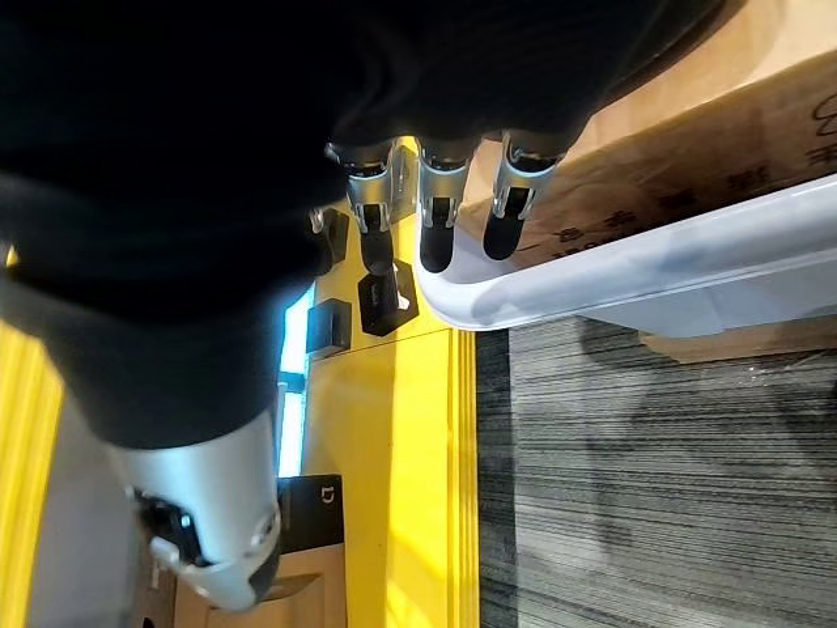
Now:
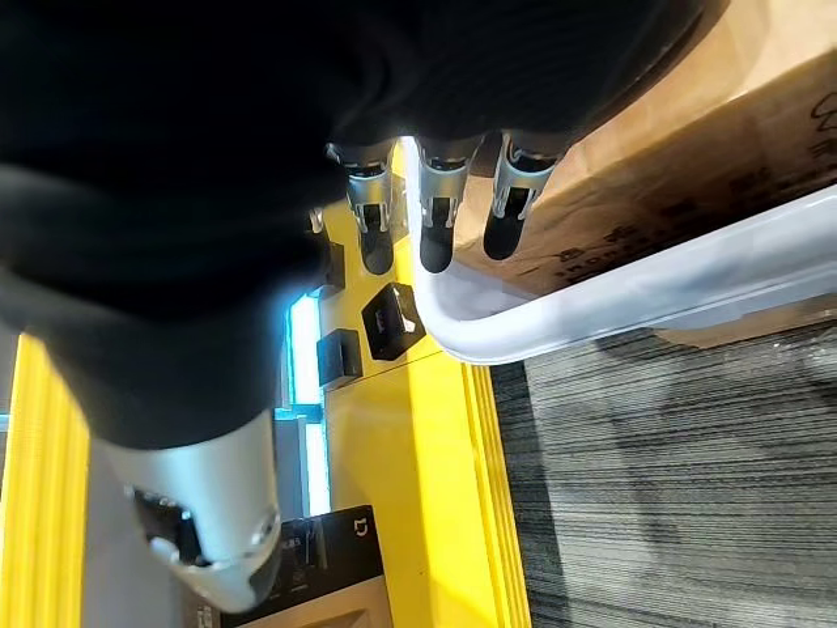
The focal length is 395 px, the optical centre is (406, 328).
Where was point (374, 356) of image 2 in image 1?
[365, 329]
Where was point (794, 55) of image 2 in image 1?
[803, 51]
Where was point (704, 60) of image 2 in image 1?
[721, 48]
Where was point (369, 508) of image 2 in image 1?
[338, 477]
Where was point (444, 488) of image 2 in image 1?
[413, 465]
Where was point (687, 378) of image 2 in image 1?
[662, 390]
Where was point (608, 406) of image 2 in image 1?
[584, 408]
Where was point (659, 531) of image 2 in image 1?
[613, 533]
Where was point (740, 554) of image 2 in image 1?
[686, 563]
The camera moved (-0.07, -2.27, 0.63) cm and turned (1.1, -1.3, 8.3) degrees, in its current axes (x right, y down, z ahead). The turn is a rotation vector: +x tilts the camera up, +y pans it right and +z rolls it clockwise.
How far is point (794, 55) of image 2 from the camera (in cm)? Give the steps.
Same point in image 1: (803, 51)
Lens distortion: too large to triangulate
Depth by eye ≈ 11.9 cm
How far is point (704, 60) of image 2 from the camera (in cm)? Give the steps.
Same point in image 1: (721, 48)
Lens distortion: small
Corrected for the turn = (721, 48) rotated by (-1.1, 1.3, -8.3) degrees = (687, 12)
Disparity in y = 12 − 60 = -48 px
Pixels from centre = 12 − 328 = -316 px
Depth = (focal length × move down − pixels from centre × move ahead) ÷ disparity = (395 × (-2.27) − (-316) × 0.63) ÷ (-48) = (-896.65 − (-199.08)) ÷ (-48) = -697.57 ÷ (-48) = 14.5 cm
